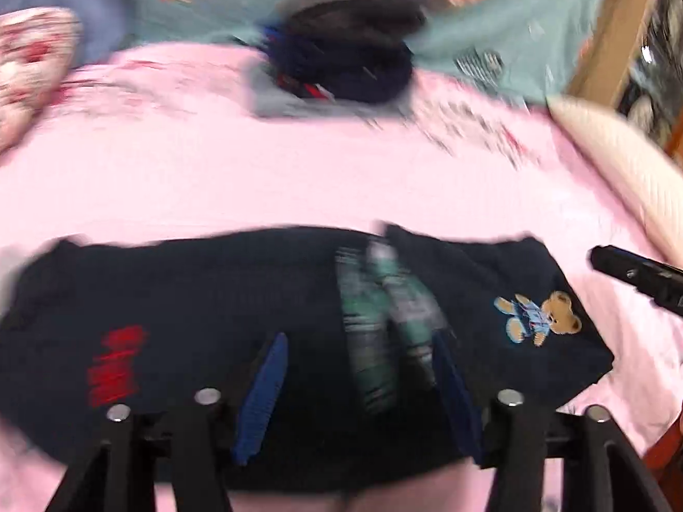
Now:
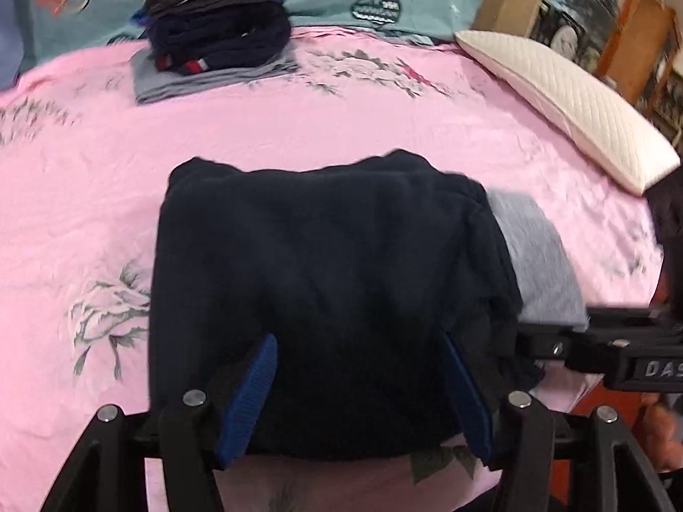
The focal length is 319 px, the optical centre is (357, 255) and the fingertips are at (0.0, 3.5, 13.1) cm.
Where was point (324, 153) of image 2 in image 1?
[435, 212]
